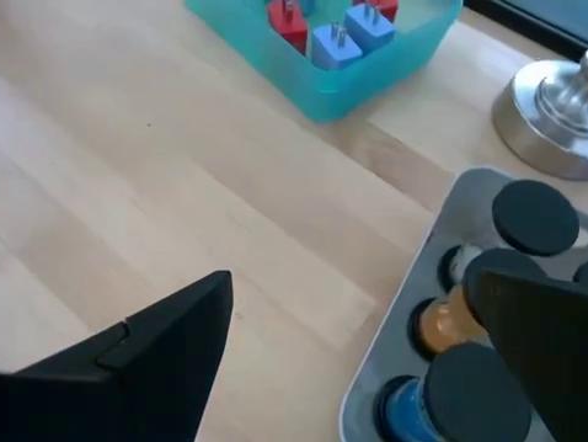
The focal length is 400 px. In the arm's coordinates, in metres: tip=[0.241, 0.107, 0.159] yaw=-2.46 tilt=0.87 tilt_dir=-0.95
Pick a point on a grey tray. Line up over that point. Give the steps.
Grey tray: at (393, 361)
Going straight down, the gripper lands at: (320, 379)
Gap right in the picture ≈ 0.050 m
Gap up in the picture ≈ 0.012 m
Picture right, in the arm's axes = (cos(yaw), sin(yaw)) = (cos(-2.46), sin(-2.46)) = (-0.777, -0.630)
Picture up, in the arm's axes = (-sin(yaw), cos(yaw)) = (0.630, -0.777)
Move = gap right × picture right + gap up × picture up = 0.050 × (-0.777, -0.630) + 0.012 × (0.630, -0.777) = (-0.031, -0.041) m
Target = tip + move = (0.241, 0.107) + (-0.031, -0.041) = (0.210, 0.066) m
Distance to move = √((-0.031)² + (-0.041)²) = 0.051 m
Lined up to begin with (within 0.02 m)? 0.051 ≥ 0.02, so no
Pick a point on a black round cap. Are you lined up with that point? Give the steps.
Black round cap: at (535, 214)
Going straight down, the gripper lands at: (320, 379)
Gap right in the picture ≈ 0.114 m
Gap up in the picture ≈ 0.074 m
Picture right, in the arm's axes = (cos(yaw), sin(yaw)) = (cos(-2.46), sin(-2.46)) = (-0.777, -0.630)
Picture up, in the arm's axes = (-sin(yaw), cos(yaw)) = (0.630, -0.777)
Move = gap right × picture right + gap up × picture up = 0.114 × (-0.777, -0.630) + 0.074 × (0.630, -0.777) = (-0.042, -0.129) m
Target = tip + move = (0.241, 0.107) + (-0.042, -0.129) = (0.199, -0.022) m
Distance to move = √((-0.042)² + (-0.129)²) = 0.136 m
Lined up (within 0.02 m)? 0.136 ≥ 0.02, so no
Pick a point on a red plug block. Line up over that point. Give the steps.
Red plug block: at (287, 19)
Going straight down, the gripper lands at: (320, 379)
Gap right in the picture ≈ -0.034 m
Gap up in the picture ≈ 0.293 m
Picture right, in the arm's axes = (cos(yaw), sin(yaw)) = (cos(-2.46), sin(-2.46)) = (-0.777, -0.630)
Picture up, in the arm's axes = (-sin(yaw), cos(yaw)) = (0.630, -0.777)
Move = gap right × picture right + gap up × picture up = -0.034 × (-0.777, -0.630) + 0.293 × (0.630, -0.777) = (0.211, -0.206) m
Target = tip + move = (0.241, 0.107) + (0.211, -0.206) = (0.452, -0.099) m
Distance to move = √(0.211² + (-0.206)²) = 0.295 m
Lined up to begin with (within 0.02 m)? 0.295 ≥ 0.02, so no
